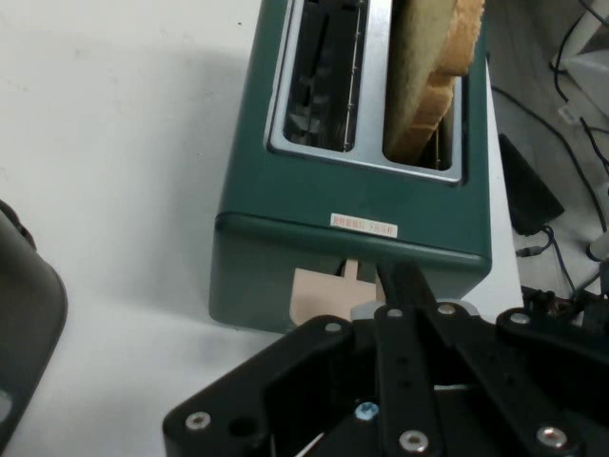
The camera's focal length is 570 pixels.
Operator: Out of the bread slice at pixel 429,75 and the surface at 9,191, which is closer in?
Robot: the bread slice at pixel 429,75
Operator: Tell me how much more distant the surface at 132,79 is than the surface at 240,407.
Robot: about 36.8 centimeters
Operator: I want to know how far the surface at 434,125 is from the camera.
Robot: about 28.4 centimeters
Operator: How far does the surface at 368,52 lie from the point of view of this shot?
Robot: about 30.7 centimeters
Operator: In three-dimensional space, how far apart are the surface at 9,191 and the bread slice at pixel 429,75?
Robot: about 31.6 centimeters
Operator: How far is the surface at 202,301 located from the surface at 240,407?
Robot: about 30.1 centimeters
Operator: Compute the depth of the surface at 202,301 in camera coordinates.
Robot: about 41.0 centimeters
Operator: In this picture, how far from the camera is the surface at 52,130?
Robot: about 45.0 centimeters
